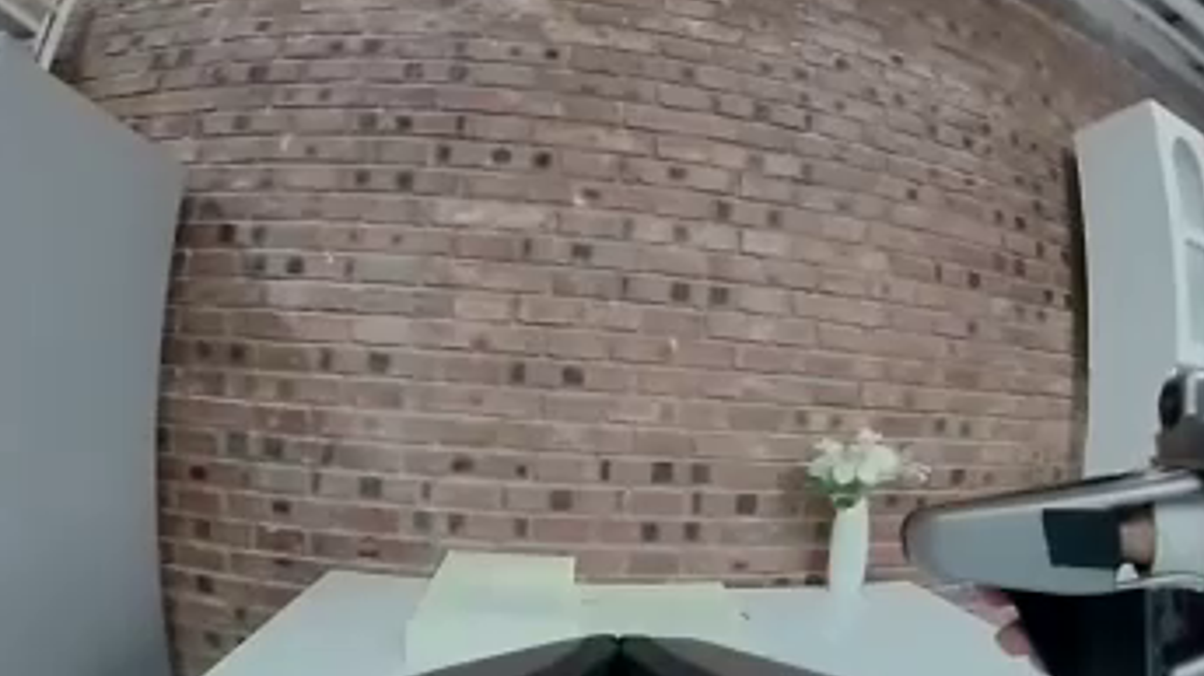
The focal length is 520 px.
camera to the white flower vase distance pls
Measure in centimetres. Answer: 100.0 cm.
